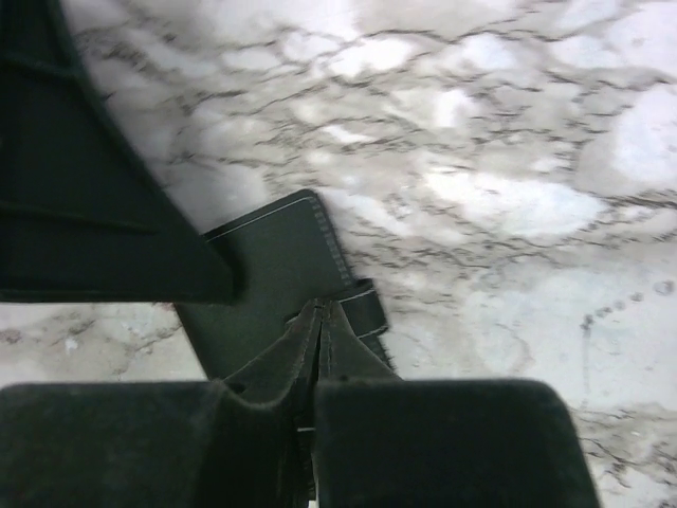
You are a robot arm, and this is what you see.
The distance from the camera to point (395, 84) is 17.0 cm.
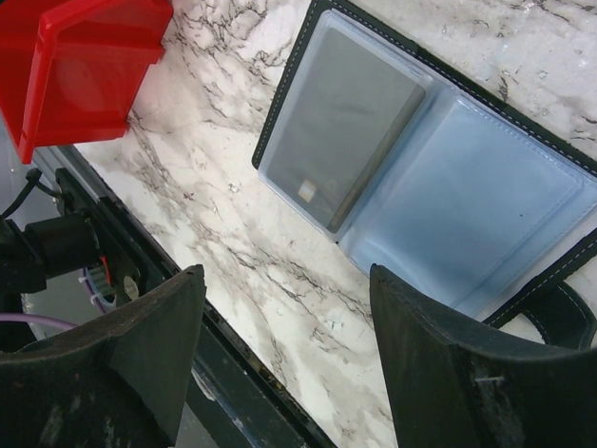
The distance from the camera to point (412, 234) is 17.2 cm.
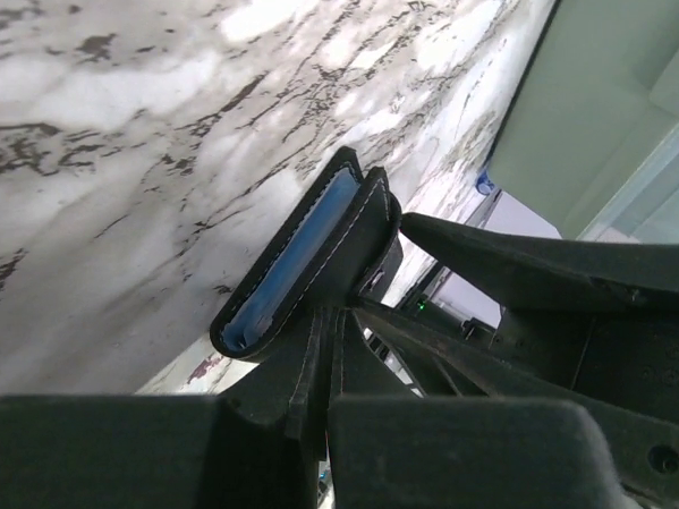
The distance from the camera to point (192, 47) is 7.4 cm.
